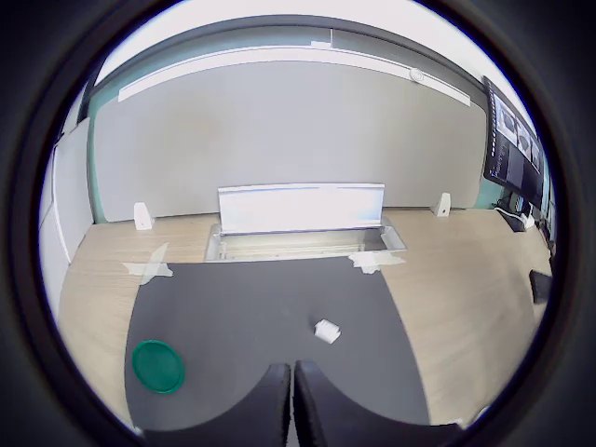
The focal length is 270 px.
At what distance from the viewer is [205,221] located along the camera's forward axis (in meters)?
0.501

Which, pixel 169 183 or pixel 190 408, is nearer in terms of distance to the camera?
pixel 190 408

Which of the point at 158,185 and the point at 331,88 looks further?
the point at 158,185

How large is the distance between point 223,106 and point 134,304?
14.10 inches

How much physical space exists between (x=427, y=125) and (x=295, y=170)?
290 millimetres

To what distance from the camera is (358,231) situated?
52.5 centimetres

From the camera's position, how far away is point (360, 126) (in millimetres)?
424

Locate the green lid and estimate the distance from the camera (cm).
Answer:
(159, 366), 22.6 cm

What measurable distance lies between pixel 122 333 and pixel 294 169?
42.3 cm

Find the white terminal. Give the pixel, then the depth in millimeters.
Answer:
(326,330), 290 millimeters

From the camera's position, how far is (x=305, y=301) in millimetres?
347

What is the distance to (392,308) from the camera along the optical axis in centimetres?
33.3

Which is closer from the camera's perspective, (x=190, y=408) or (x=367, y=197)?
(x=190, y=408)

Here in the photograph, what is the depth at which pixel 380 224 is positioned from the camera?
516mm

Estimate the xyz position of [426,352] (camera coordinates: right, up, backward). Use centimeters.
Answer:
(16.5, -16.0, -26.4)

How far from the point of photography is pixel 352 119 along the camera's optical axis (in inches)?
16.41

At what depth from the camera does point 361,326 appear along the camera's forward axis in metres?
0.311

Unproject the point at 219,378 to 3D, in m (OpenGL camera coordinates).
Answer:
(-0.093, -0.169, -0.236)

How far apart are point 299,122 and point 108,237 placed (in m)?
0.498
